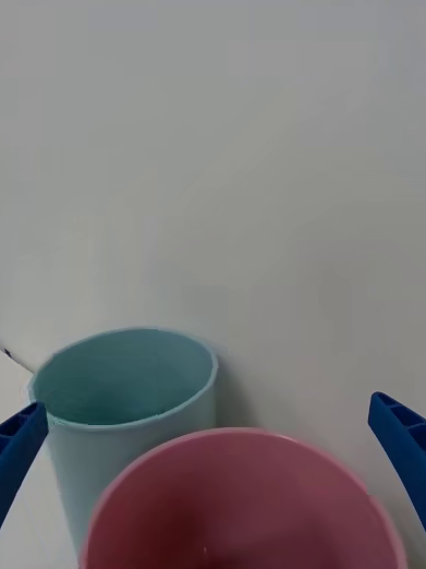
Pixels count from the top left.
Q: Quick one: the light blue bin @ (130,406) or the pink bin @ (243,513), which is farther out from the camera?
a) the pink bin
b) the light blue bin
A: b) the light blue bin
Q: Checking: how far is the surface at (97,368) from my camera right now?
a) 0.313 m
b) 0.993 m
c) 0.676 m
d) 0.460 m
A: d) 0.460 m
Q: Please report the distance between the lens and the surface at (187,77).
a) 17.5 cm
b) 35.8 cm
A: b) 35.8 cm
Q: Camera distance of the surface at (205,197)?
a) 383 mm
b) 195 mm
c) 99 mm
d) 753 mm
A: a) 383 mm
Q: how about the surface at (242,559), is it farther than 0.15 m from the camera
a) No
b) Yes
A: b) Yes
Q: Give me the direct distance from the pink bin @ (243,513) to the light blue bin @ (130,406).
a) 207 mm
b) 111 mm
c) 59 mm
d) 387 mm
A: a) 207 mm
